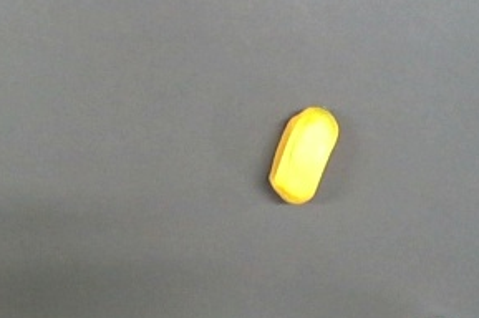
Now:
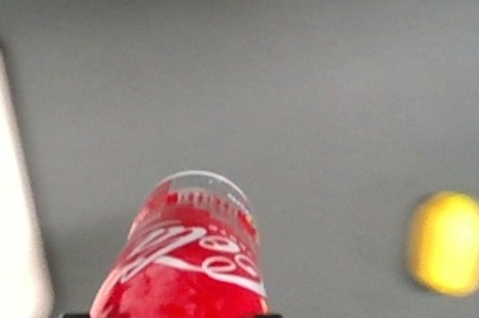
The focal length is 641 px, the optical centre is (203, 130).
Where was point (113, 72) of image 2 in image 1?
out of view
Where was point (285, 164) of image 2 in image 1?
[169, 47]
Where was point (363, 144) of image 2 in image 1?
[248, 45]
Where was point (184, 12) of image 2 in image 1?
out of view
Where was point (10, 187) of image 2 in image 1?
out of view
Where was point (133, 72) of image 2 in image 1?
out of view
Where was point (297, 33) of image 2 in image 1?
out of view
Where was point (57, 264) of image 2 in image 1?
out of view
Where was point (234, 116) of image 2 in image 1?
out of view
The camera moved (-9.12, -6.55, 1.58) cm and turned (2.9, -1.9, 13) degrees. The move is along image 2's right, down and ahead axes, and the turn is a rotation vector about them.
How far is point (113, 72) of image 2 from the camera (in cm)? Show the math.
Same point in image 1: out of view, so can't triangulate
Depth ≈ 52.4 cm
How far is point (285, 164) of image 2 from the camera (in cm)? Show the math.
Same point in image 1: (169, 47)
Lens distortion: small
Corrected for the turn = (169, 47) rotated by (-2.9, 1.9, -13) degrees = (176, 87)
Shift in x = 176 - 285 = -109 px
Pixels from centre = 176 - 203 = -27 px
Depth = (focal length * move right - pixels from centre * move ahead) / shift = (641 * (-9.12) - (-27) * 1.58) / (-109) = (-5845.92 - (-42.66)) / (-109) = -5803.26 / (-109) = 53.2 cm
